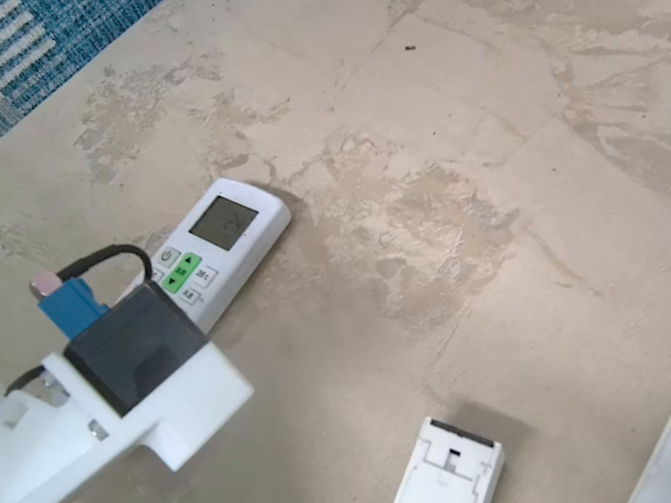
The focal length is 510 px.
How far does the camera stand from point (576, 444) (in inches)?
7.06

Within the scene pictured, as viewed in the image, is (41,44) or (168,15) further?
(41,44)

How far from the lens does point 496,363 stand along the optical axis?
0.685ft

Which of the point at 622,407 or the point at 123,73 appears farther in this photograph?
the point at 123,73

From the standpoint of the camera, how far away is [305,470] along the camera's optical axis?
213 millimetres

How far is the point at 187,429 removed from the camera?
0.148m

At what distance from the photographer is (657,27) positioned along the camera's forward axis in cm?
28.1

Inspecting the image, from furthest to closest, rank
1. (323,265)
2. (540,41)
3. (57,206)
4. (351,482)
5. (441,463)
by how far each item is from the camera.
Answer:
(57,206) → (540,41) → (323,265) → (351,482) → (441,463)

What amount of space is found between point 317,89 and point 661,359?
262 mm

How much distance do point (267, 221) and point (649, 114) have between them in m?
0.204

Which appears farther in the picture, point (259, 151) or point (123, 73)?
point (123, 73)

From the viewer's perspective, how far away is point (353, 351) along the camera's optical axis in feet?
0.779

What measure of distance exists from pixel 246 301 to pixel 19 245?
199mm

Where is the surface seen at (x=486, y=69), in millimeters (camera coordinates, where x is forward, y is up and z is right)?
(312, 102, 93)

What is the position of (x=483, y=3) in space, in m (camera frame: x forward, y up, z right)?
(0.350, 0.154, 0.101)

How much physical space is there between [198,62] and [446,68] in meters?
0.210

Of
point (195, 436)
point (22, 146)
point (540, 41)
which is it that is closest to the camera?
point (195, 436)

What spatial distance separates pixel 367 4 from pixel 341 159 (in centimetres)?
14.8

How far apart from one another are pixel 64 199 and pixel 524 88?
320 mm

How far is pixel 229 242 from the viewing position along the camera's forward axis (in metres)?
0.283

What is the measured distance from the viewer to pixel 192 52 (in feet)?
1.465

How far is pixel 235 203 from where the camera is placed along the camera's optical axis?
11.75 inches

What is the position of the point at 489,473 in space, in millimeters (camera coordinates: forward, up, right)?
(165, -71, 53)
